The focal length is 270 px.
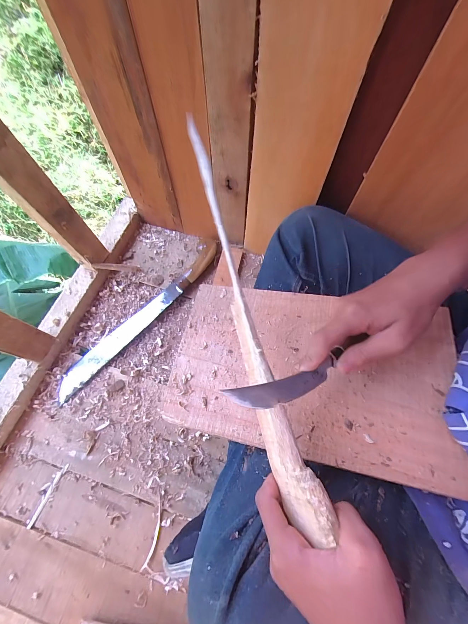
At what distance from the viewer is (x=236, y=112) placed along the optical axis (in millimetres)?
361

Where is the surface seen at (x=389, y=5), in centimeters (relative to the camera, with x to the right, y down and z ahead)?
(13.3, -26.3, 22.8)

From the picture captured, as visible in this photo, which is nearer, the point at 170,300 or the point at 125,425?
the point at 125,425

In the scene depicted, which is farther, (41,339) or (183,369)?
(41,339)

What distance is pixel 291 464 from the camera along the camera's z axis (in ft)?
0.727

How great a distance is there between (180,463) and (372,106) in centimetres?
57.0

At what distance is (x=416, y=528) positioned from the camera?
26.3 centimetres

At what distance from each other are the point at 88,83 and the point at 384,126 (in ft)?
1.343

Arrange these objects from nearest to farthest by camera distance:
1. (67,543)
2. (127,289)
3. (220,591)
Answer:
1. (220,591)
2. (67,543)
3. (127,289)

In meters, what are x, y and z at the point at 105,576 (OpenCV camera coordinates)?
(-0.189, 0.390, 0.390)

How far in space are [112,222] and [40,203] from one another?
217mm

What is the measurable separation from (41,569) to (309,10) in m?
0.756

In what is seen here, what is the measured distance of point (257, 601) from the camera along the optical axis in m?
0.214

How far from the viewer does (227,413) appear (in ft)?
1.024

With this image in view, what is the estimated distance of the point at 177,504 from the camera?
427mm

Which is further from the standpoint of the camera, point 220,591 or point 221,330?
point 221,330

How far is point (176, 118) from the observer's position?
1.308ft

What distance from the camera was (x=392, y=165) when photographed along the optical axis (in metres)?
0.346

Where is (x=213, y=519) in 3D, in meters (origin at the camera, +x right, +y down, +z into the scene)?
(-0.021, 0.213, 0.272)

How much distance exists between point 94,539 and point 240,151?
639mm

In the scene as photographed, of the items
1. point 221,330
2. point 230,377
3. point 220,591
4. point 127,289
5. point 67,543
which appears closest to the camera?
point 220,591

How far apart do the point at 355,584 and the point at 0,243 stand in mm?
1605

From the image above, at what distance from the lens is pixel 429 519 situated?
264mm
